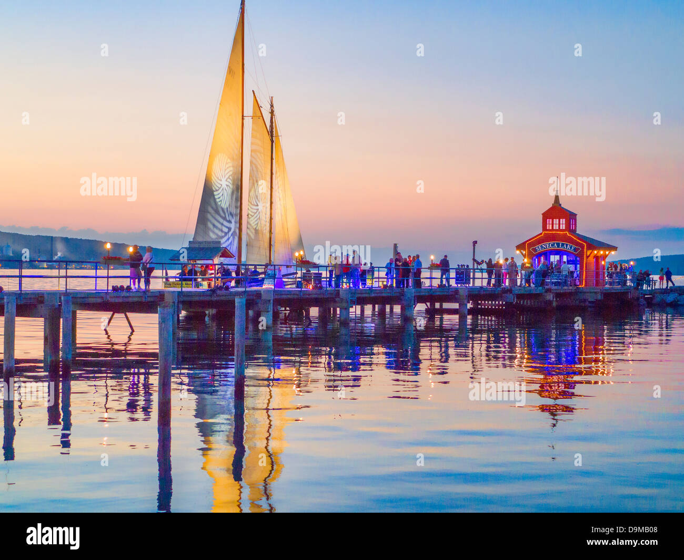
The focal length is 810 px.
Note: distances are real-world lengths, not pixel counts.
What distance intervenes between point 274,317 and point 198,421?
3110cm

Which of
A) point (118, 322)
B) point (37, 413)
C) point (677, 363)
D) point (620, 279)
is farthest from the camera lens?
point (620, 279)

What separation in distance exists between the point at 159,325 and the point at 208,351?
40.0 feet

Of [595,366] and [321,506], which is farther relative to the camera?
[595,366]

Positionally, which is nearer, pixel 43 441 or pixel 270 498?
pixel 270 498

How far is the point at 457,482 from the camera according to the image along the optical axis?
38.8 feet

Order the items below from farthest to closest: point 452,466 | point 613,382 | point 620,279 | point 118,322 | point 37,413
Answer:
point 620,279
point 118,322
point 613,382
point 37,413
point 452,466

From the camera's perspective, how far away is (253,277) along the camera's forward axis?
27.7 meters

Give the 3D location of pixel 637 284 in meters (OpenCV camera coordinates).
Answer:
(22.33, 0.38, 60.84)

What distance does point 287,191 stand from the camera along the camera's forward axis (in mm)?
61531

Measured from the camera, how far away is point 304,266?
37125 millimetres

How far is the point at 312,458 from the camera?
13133 mm

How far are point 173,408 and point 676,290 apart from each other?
60114mm

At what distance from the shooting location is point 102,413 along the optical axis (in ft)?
54.3

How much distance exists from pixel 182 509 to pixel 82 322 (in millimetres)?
38182

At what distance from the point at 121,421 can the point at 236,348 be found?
325 cm

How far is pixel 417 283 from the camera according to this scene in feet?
142

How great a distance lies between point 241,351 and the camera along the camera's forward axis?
1798 centimetres

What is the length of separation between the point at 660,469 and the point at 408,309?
2697cm

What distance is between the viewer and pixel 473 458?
43.3ft

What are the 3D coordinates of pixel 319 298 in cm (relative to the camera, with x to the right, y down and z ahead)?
(-99, 81, 3481)

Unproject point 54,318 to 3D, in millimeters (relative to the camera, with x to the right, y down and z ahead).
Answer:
(-8029, 1080, 22516)

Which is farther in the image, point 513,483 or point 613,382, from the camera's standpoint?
point 613,382
